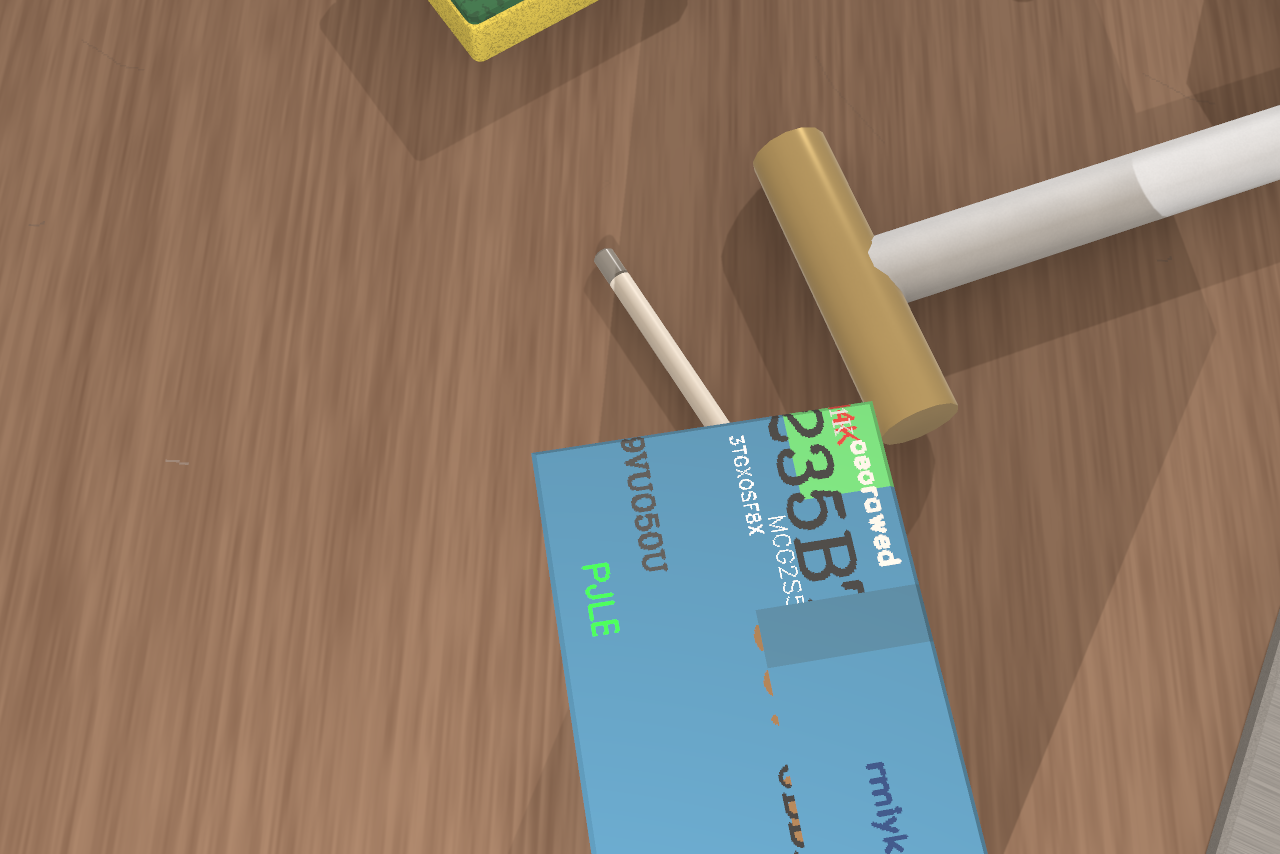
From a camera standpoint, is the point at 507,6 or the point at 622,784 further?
the point at 507,6

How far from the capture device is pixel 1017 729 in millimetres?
422

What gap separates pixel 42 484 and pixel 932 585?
28.8cm

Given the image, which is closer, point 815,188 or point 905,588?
point 905,588

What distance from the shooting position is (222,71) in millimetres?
511

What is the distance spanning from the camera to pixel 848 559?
226mm

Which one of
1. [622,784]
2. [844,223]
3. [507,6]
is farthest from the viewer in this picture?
[507,6]

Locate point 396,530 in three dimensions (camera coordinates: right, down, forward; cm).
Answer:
(-7.8, 3.3, 44.4)

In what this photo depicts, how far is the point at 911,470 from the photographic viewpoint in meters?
0.454

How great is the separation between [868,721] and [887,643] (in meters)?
0.013

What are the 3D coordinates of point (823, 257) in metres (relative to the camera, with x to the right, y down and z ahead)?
(0.061, -0.056, 0.457)

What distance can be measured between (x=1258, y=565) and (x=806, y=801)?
0.289m

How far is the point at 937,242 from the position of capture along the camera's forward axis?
18.02 inches

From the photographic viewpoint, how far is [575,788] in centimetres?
41.3

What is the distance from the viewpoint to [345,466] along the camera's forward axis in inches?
17.79

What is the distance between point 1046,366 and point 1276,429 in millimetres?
78

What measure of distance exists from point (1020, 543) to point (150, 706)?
0.905 ft

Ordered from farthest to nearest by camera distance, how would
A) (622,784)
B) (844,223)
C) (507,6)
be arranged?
(507,6) → (844,223) → (622,784)

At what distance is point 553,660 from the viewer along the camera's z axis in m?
0.428

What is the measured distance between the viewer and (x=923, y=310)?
0.477m

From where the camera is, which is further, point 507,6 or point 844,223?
point 507,6

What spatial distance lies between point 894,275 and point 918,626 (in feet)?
0.822

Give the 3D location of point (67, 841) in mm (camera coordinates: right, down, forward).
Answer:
(-168, 121, 406)
